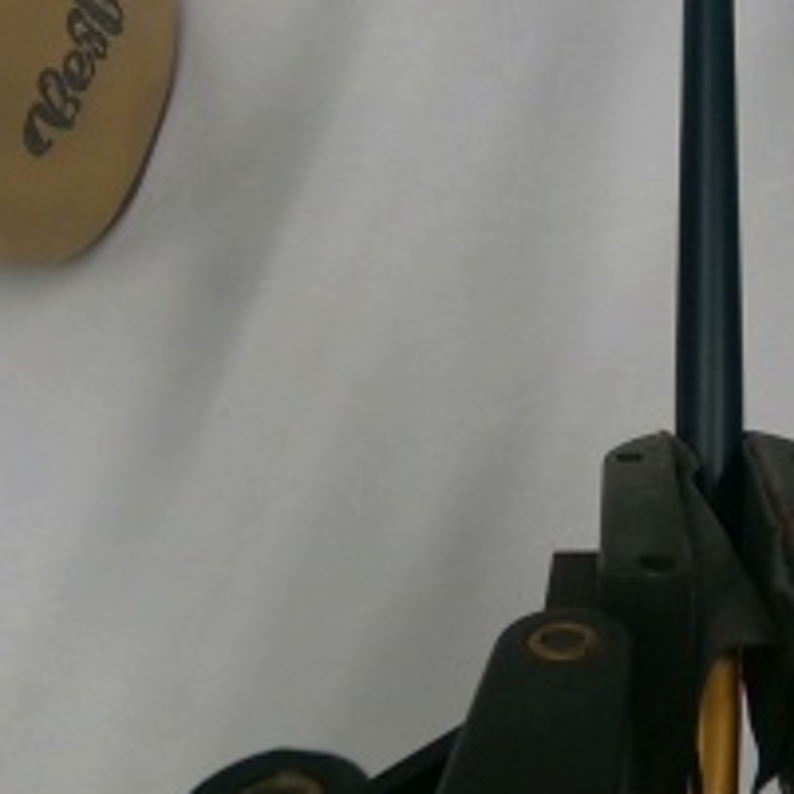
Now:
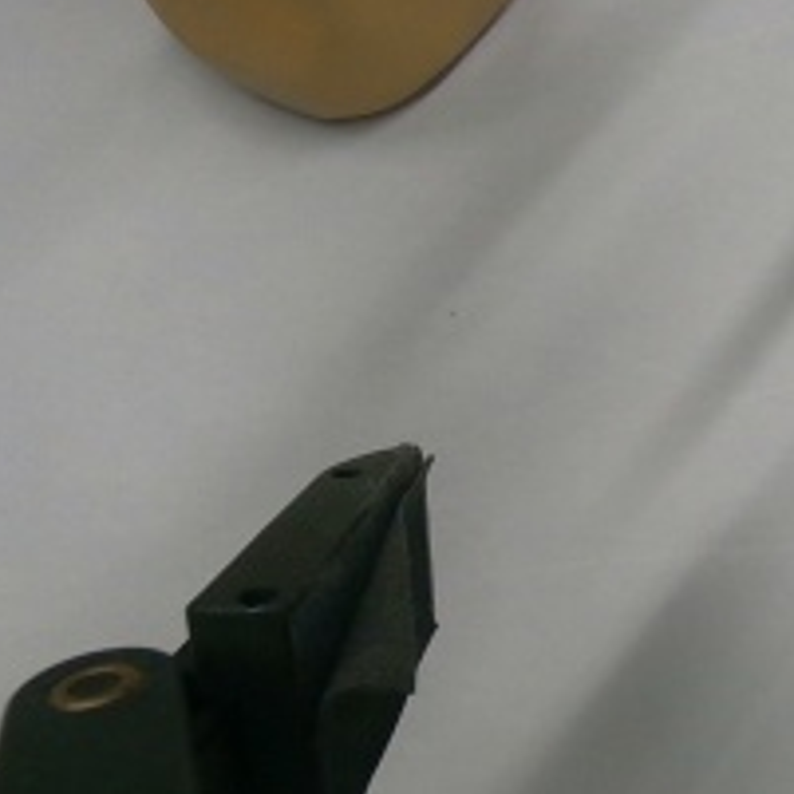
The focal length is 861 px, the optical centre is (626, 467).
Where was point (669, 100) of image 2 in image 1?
[351, 146]
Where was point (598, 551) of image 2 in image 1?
[404, 581]
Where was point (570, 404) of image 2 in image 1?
[346, 465]
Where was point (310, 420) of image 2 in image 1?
[139, 539]
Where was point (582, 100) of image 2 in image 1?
[272, 169]
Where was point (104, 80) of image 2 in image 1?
out of view
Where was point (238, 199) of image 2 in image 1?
[4, 358]
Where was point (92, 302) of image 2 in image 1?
out of view
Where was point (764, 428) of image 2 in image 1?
[511, 440]
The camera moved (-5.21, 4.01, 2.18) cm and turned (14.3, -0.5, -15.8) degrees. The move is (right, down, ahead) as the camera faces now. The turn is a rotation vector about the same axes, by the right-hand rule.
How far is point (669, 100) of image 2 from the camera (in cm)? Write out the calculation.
Match in image 1: (351, 146)
Lens distortion: small
Without the rotation = (351, 146) rotated by (-14.3, 0.5, 15.8) degrees = (440, 316)
Parallax in x = 440 - 669 = -229 px
Pixels from centre = 440 - 626 = -186 px
Depth = (focal length × move right - pixels from centre × move ahead) / parallax = (861 × (-5.21) - (-186) × 2.18) / (-229) = (-4485.81 - (-405.48)) / (-229) = -4080.33 / (-229) = 17.8 cm
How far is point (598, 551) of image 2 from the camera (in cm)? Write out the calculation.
Match in image 1: (404, 581)
Lens distortion: small
Without the rotation = (404, 581) rotated by (-14.3, 0.5, 15.8) degrees = (345, 739)
Parallax in x = 345 - 598 = -253 px
Pixels from centre = 345 - 626 = -281 px
Depth = (focal length × move right - pixels from centre × move ahead) / parallax = (861 × (-5.21) - (-281) × 2.18) / (-253) = (-4485.81 - (-612.58)) / (-253) = -3873.23 / (-253) = 15.3 cm
